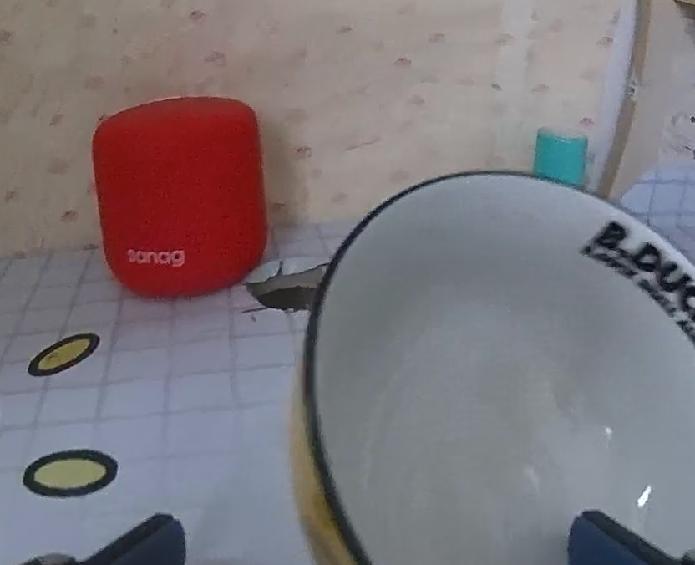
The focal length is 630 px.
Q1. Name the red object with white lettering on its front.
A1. a small speaker

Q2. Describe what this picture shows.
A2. A white bowl or cup with a dark rim is close to the camera, with a red speaker and a small teal object behind it on a grid-patterned surface.

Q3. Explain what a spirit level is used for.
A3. It is used to check whether a surface is level or upright.

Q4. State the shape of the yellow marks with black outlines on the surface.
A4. oval

Q5. The red speaker at pixel <180, 201> is how far from the camera? Use cm. Return JSON.
A5. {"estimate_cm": 26.4}

